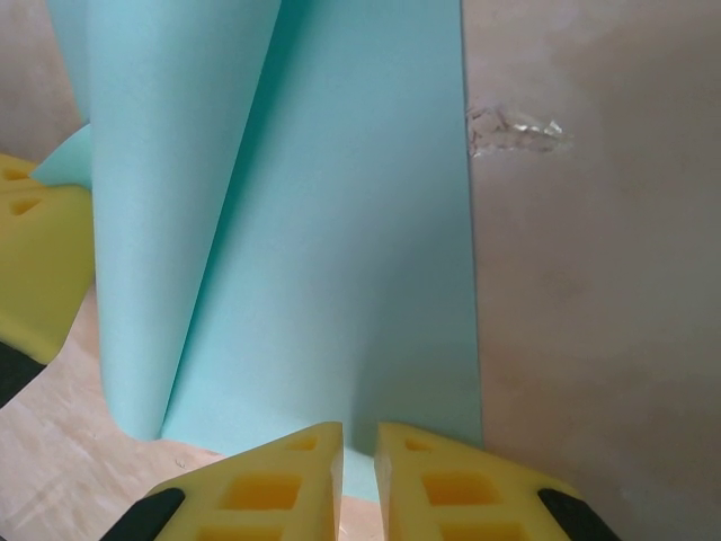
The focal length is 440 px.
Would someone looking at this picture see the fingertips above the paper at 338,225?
no

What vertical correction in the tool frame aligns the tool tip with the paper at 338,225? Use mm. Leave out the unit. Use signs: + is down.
-45

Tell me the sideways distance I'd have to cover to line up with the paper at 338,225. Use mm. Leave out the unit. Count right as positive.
-5

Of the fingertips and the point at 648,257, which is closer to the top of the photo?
the point at 648,257

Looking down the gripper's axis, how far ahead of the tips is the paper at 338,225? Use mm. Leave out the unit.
9

